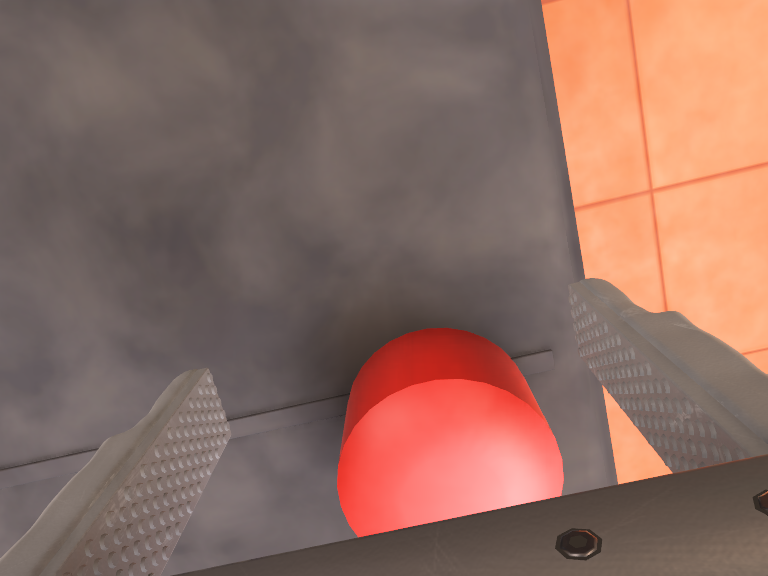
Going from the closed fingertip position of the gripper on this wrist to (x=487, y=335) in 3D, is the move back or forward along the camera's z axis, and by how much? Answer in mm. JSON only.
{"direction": "forward", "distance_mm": 37}

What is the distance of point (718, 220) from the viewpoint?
92.9cm

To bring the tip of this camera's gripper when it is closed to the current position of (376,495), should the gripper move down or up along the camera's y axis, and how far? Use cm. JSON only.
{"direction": "down", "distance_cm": 3.9}

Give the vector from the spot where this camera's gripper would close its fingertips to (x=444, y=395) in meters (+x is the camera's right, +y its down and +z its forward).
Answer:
(0.015, 0.009, -0.009)

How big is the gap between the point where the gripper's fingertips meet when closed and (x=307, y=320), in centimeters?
4.9

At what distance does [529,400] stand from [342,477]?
0.204 feet

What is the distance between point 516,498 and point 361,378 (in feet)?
0.218

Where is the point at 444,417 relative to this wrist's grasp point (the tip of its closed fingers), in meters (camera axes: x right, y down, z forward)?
(0.015, 0.015, -0.012)

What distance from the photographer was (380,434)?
0.176 metres

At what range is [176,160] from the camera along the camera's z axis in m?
0.205

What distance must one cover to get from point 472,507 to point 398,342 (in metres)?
0.063

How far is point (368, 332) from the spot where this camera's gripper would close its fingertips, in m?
0.039

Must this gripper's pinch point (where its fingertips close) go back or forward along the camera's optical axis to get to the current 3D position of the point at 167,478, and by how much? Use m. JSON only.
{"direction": "back", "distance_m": 0.040}

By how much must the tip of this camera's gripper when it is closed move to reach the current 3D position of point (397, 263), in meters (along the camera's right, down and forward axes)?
(0.002, -0.031, 0.030)

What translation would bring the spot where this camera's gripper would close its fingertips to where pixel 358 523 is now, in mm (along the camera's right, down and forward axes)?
(-11, 50, 2)

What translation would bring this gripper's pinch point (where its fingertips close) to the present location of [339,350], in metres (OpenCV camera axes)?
(-0.019, 0.001, 0.039)

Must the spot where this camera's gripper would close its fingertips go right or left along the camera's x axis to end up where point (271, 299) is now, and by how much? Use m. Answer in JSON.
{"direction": "left", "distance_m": 0.044}

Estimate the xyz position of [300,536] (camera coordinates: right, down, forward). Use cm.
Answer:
(-3.4, 10.1, 24.6)

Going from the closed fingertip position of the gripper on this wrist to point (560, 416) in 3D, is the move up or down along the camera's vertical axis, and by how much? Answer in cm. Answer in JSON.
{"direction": "down", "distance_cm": 2.6}

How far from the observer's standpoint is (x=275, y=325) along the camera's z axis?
221mm
